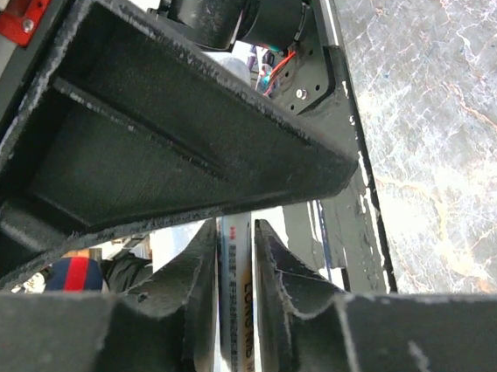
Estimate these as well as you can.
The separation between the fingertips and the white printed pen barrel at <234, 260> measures 3.4 centimetres.
